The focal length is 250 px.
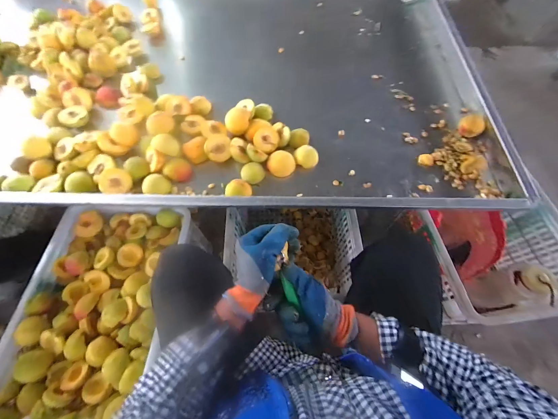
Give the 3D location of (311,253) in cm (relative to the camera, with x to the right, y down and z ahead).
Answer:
(11.1, 15.0, 84.7)

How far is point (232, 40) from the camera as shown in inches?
47.16

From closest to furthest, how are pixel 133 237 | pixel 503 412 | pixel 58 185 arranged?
pixel 503 412
pixel 58 185
pixel 133 237

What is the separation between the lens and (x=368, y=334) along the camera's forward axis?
0.354m

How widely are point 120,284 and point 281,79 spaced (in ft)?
3.710

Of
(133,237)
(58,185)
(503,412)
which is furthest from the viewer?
(133,237)

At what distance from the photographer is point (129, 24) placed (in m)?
0.871

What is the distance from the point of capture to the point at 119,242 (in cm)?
66.6

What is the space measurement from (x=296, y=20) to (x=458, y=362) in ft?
4.293

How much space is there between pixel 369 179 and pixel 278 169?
21.1cm

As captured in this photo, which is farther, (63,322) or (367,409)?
(63,322)

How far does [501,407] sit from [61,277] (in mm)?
884

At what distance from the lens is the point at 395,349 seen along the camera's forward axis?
0.346 m

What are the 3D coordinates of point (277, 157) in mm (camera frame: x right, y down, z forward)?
(-4, -119, 575)

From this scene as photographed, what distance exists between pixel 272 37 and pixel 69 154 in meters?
0.998

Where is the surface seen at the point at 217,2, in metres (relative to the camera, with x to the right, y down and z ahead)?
(-0.272, -0.913, 1.103)

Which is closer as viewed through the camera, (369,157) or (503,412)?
(503,412)

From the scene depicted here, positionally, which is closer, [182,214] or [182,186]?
[182,186]

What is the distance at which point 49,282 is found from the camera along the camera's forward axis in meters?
0.634

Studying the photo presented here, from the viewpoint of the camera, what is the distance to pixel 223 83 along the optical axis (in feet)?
4.354

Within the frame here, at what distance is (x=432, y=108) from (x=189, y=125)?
643 mm

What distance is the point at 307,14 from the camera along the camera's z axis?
1.079m

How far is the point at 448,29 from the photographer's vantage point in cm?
75.6
